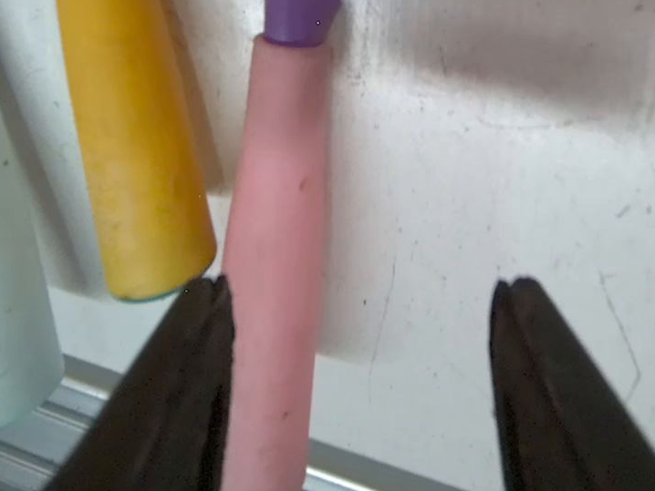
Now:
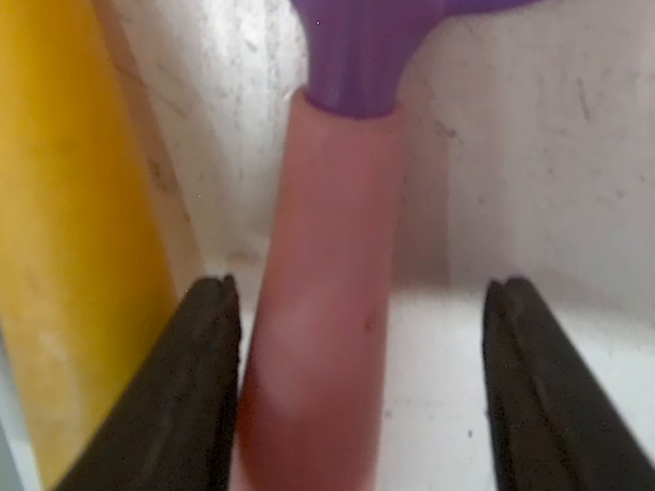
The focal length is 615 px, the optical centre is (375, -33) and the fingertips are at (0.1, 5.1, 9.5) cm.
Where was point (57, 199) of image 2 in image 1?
[122, 74]
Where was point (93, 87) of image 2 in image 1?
[144, 5]
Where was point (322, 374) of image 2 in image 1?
[275, 216]
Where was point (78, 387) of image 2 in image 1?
[132, 199]
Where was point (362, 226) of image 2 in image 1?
[304, 121]
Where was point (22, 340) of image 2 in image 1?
[96, 166]
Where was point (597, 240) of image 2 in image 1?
[453, 160]
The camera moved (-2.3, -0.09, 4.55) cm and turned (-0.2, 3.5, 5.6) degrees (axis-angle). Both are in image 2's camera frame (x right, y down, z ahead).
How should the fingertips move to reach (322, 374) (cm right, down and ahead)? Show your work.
In image 1: (275, 216)
Lens distortion: small
With the camera's turn undone = (275, 216) rotated by (0.2, -3.5, -5.6) degrees = (261, 227)
Parallax in y = 227 - 374 = -147 px
Pixels from centre = 227 - (-33) = 260 px
Depth = (focal length * move down - pixels from centre * move ahead) / parallax = (615 * (-0.09) - 260 * 4.55) / (-147) = (-55.35 - 1183) / (-147) = -1238.35 / (-147) = 8.4 cm
Right of the camera: about -0.7 cm
Down from the camera: about 5.2 cm
Offset = (right, down, depth) - fingertips = (-0.7, 5.2, 8.4) - (0.1, 5.1, 9.5) = (-0.8, 0.1, -1.1) cm
Is that point where the fingertips would close? yes
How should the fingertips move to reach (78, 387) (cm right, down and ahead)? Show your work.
In image 1: (132, 199)
Lens distortion: small
With the camera's turn undone = (132, 199) rotated by (0.2, -3.5, -5.6) degrees = (112, 227)
Parallax in y = 227 - 387 = -160 px
Pixels from centre = 227 - (-33) = 260 px
Depth = (focal length * move down - pixels from centre * move ahead) / parallax = (615 * (-0.09) - 260 * 4.55) / (-160) = (-55.35 - 1183) / (-160) = -1238.35 / (-160) = 7.7 cm
Right of the camera: about -3.7 cm
Down from the camera: about 5.0 cm
Offset = (right, down, depth) - fingertips = (-3.7, 5.0, 7.7) - (0.1, 5.1, 9.5) = (-3.8, -0.1, -1.8) cm
Is that point where the fingertips would close? maybe
